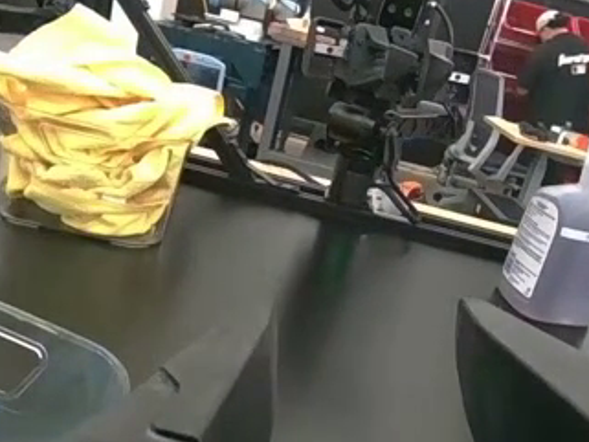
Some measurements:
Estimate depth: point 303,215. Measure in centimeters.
74.6 cm or so.
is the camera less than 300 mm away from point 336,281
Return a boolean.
false
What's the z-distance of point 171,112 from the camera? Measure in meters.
It's 0.518 m away.
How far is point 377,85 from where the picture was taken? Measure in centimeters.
Looks like 63.1 cm.
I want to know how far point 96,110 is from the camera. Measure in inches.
Roughly 19.8 in from the viewpoint.
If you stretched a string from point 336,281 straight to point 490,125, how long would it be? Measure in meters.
Best guess: 3.013 m.
